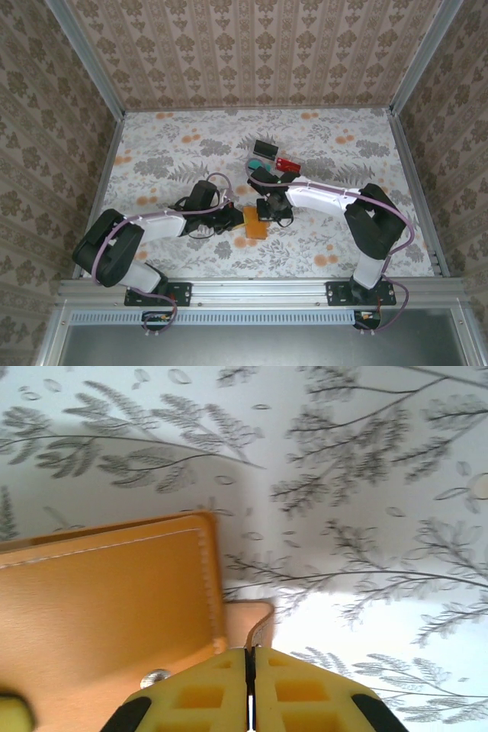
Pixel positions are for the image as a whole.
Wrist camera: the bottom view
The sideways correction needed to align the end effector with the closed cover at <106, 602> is 4.3cm to the left.
